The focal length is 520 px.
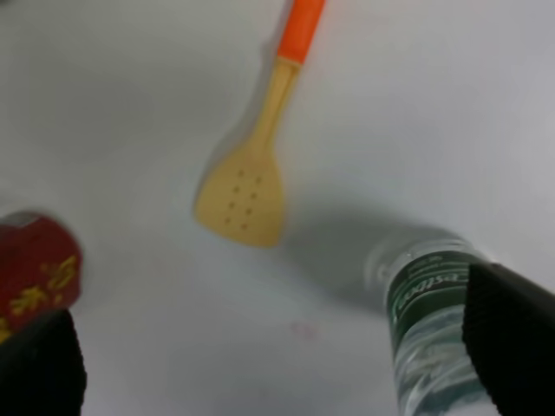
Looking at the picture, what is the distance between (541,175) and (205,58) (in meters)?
0.172

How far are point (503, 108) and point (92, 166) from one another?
21.3cm

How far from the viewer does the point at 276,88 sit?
0.254m

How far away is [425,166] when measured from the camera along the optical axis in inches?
10.06

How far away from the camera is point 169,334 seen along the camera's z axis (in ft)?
0.987

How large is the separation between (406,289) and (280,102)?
0.107 meters

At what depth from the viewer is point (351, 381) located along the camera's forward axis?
0.285 meters

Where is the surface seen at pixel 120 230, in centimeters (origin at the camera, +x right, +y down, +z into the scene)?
(-8.7, 1.1, 29.5)

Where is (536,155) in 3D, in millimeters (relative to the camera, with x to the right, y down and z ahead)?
(121, -26, 245)

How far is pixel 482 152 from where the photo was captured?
0.249 metres

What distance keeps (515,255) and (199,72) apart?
18.1cm

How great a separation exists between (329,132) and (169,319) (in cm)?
13.9

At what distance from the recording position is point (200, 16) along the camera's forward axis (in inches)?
10.37

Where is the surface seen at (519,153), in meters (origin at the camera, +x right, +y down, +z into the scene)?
(0.114, -0.027, 0.246)

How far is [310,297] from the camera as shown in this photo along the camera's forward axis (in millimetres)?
280

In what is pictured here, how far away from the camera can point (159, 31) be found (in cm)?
26.9

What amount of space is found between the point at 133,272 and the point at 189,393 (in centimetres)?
7.8

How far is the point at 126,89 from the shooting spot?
278mm
